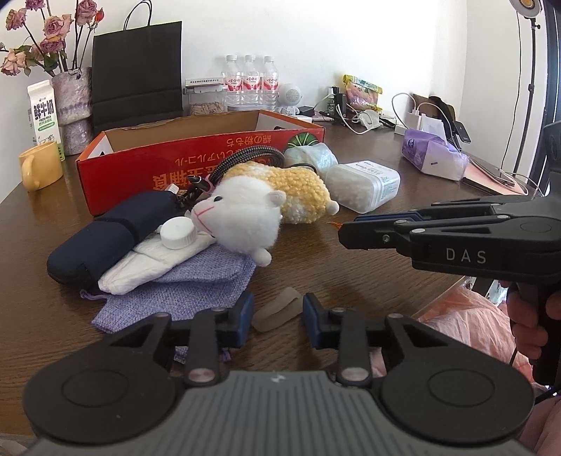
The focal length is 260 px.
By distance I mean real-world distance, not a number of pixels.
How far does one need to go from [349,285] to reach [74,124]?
73.9cm

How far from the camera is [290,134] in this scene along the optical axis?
0.322 meters

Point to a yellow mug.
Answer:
[38, 168]

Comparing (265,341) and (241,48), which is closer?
(265,341)

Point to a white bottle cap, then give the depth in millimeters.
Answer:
(178,233), 184 millimeters

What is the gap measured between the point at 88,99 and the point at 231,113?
0.419 meters

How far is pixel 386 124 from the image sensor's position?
34.78 inches

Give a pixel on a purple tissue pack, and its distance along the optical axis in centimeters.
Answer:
(431,156), 41.0 centimeters

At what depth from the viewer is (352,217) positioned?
274 millimetres

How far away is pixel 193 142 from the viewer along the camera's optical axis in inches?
10.56

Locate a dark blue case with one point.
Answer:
(105, 238)

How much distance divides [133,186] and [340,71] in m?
0.907

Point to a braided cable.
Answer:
(242, 156)

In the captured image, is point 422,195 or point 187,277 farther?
point 422,195

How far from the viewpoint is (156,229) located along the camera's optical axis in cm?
20.7

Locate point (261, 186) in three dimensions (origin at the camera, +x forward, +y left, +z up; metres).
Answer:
(0.185, 0.012, 0.034)

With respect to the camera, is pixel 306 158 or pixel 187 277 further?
pixel 306 158

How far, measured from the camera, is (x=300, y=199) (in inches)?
8.79

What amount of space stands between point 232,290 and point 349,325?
98mm

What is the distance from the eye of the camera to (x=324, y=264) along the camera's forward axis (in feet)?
0.685

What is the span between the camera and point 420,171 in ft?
1.479

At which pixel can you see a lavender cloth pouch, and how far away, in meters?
(182, 291), 0.162 meters

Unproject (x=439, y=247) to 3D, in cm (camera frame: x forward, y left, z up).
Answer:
(10.8, -7.7, -0.6)
